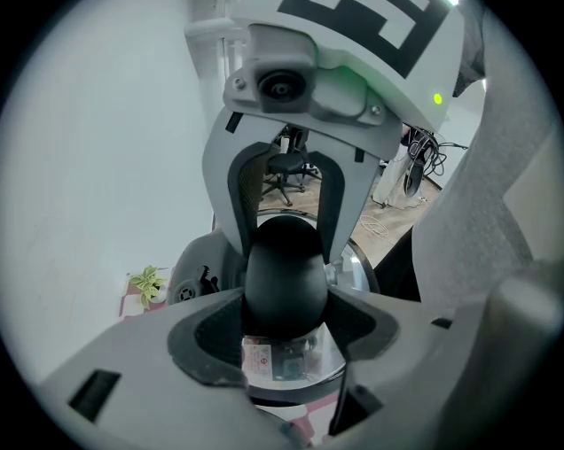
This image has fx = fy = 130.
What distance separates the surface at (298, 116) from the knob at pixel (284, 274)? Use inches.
4.2
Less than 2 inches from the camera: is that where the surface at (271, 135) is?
No.
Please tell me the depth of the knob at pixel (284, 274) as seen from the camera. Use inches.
3.4
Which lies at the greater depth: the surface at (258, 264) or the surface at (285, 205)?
surface at (285, 205)
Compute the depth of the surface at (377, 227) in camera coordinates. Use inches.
56.6
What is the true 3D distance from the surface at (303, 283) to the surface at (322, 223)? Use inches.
2.2
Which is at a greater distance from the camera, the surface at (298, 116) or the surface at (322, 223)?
surface at (322, 223)
